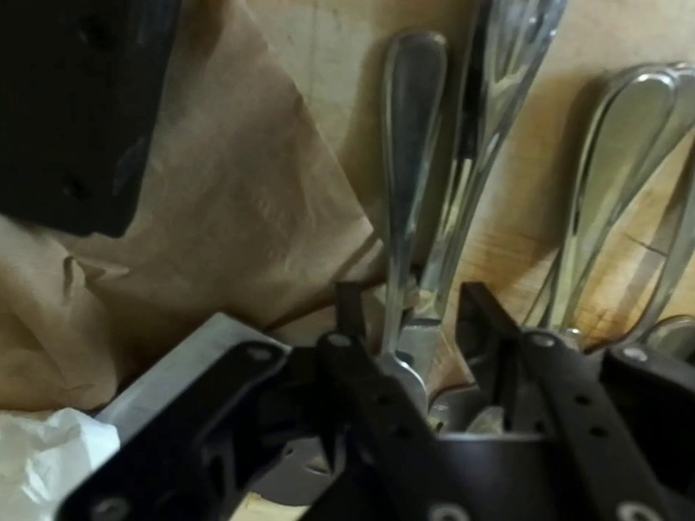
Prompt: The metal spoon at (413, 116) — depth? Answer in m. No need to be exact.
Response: 0.15 m

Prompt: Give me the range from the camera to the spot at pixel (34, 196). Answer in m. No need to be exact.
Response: 0.11 m

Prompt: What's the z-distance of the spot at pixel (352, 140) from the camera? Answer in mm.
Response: 162 mm

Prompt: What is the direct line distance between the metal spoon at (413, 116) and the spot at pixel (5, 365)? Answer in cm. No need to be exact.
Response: 17 cm

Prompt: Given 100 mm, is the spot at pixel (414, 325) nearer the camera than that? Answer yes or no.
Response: no

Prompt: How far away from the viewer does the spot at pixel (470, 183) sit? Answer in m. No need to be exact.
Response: 0.17 m

